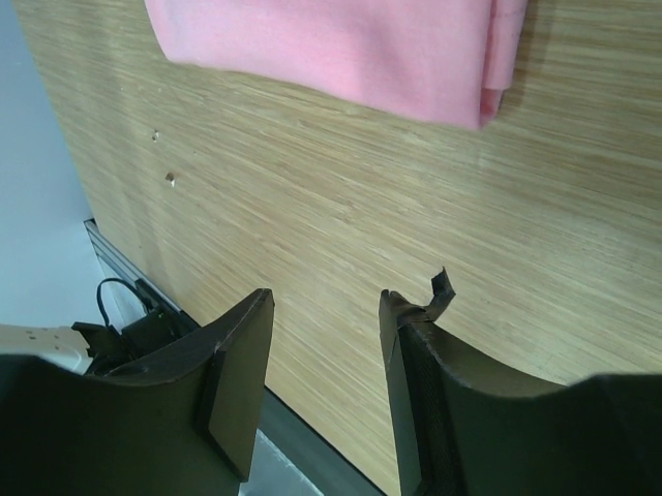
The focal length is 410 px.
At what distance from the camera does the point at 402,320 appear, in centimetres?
Depth: 11 centimetres.
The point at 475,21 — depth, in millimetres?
Maybe 138 millimetres.
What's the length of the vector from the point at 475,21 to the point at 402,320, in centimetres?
They're about 11 centimetres apart.
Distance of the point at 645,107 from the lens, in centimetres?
It's roughly 13 centimetres from the lens.
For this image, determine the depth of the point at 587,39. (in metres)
That's 0.13 metres.
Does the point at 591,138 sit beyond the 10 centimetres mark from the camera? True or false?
true
